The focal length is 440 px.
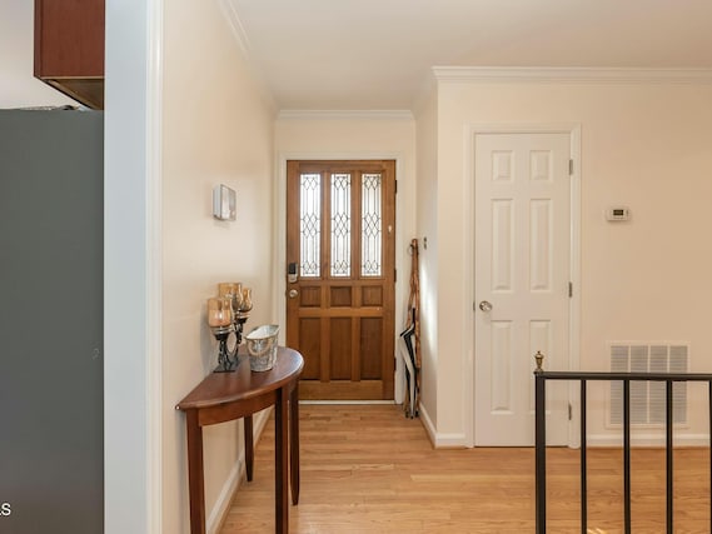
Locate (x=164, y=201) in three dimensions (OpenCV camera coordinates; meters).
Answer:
(-0.63, -0.21, 1.46)

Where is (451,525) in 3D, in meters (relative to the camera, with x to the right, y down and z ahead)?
(0.47, 1.27, 2.14)

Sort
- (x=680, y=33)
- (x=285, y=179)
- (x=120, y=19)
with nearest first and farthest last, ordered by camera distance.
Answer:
(x=120, y=19) < (x=680, y=33) < (x=285, y=179)

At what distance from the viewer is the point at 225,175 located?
225cm

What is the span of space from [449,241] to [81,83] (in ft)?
7.15

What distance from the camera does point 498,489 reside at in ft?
8.09

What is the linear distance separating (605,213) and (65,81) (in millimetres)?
3067

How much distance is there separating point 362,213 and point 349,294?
740 mm

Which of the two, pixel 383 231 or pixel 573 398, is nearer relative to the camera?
pixel 573 398

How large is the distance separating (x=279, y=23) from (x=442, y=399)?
2.52 m

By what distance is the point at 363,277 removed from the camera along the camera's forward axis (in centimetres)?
395

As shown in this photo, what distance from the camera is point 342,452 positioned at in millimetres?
2960

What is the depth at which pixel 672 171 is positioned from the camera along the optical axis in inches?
116

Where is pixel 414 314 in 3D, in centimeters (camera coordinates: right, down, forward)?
(50, 40, 370)

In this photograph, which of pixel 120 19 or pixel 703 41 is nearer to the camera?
pixel 120 19

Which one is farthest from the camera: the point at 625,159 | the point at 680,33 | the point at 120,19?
the point at 625,159

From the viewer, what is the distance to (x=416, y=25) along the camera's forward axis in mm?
2387

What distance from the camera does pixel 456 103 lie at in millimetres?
2965

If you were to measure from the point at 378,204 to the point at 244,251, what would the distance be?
162cm

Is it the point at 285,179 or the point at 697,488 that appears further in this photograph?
the point at 285,179

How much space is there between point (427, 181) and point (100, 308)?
2.51m

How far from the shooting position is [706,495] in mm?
2345

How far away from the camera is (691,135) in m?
2.93
